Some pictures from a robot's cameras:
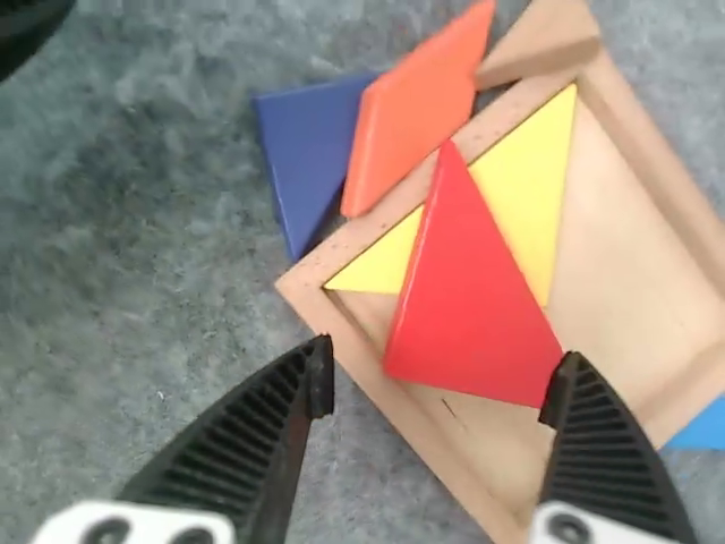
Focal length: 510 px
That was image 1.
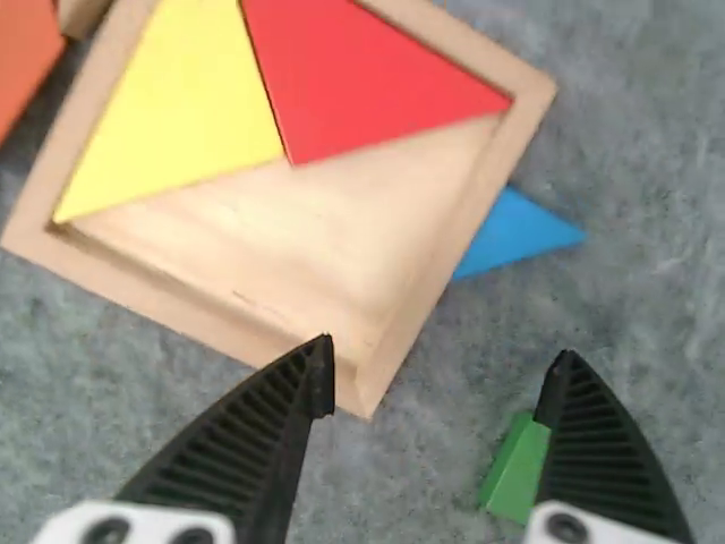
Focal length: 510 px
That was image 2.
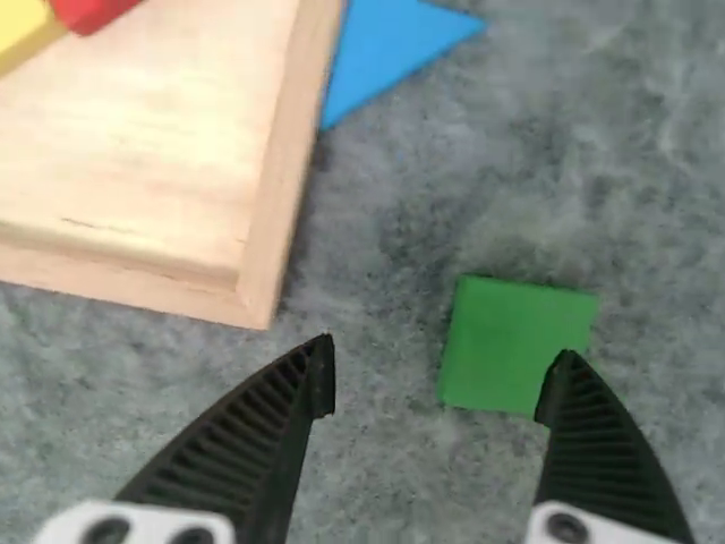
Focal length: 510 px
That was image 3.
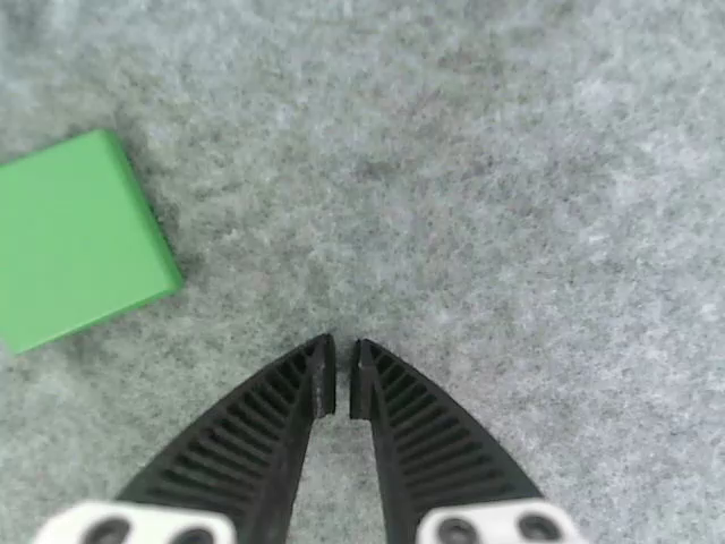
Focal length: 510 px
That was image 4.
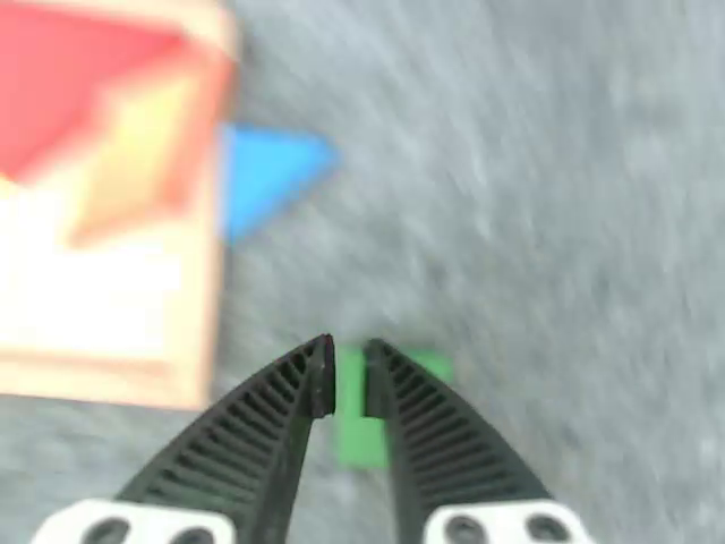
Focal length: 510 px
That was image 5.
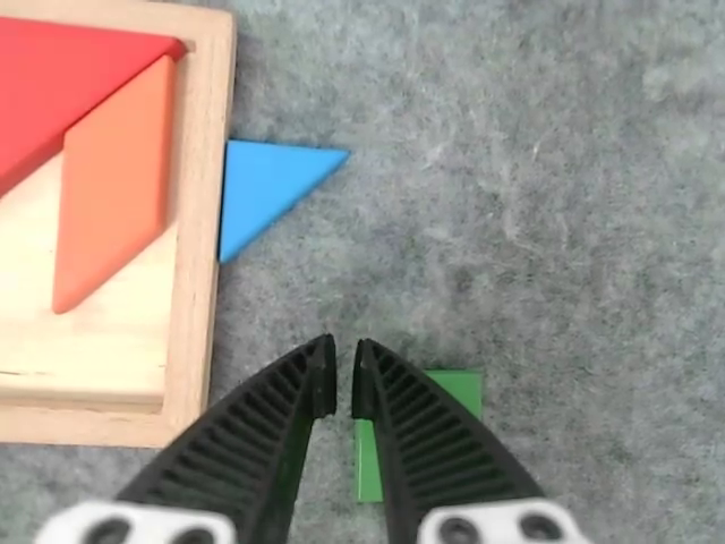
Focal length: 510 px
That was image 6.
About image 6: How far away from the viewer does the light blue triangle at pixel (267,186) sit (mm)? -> 146 millimetres
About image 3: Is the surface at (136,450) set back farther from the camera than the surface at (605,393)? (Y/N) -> Y
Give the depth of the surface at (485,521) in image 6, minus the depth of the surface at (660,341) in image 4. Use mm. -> -57 millimetres
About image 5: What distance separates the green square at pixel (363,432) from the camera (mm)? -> 167 millimetres
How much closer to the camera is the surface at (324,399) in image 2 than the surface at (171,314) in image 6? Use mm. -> 26 millimetres
